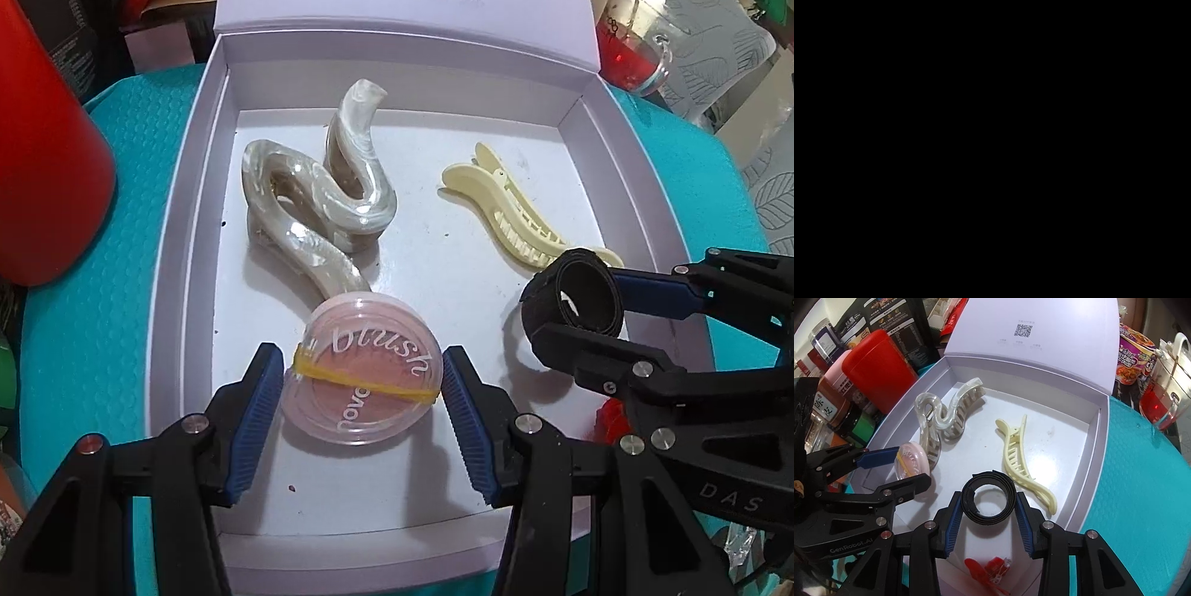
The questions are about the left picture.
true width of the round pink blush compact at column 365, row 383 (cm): 4.9
